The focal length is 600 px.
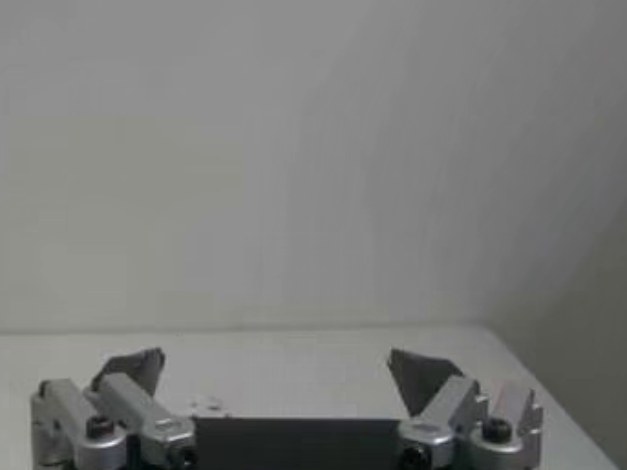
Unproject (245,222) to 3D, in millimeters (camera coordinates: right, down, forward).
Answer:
(-71, -13, 611)

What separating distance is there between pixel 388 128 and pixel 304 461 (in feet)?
1.586

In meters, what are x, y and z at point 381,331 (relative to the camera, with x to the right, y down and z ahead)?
(0.069, 0.102, 0.645)

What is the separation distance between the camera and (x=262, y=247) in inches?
24.40

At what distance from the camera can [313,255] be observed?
0.628 meters

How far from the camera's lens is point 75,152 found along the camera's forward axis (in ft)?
1.894

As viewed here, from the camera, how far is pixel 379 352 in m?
0.604

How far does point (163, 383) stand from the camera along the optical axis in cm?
53.3

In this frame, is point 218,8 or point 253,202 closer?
point 218,8

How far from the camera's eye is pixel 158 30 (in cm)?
55.4

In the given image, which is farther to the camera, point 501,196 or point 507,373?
point 501,196

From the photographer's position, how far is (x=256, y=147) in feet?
1.941

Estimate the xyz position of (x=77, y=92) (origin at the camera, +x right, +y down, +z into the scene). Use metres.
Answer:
(-0.232, -0.140, 0.563)

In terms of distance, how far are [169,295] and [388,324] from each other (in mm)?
237

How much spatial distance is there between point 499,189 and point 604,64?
0.496 ft

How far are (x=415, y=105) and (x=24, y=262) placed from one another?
43.1 cm

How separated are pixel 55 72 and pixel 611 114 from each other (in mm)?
547

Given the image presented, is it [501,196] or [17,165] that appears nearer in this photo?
[17,165]

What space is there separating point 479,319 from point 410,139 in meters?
0.210

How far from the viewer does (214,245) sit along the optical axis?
615 millimetres

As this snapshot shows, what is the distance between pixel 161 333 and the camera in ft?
2.059
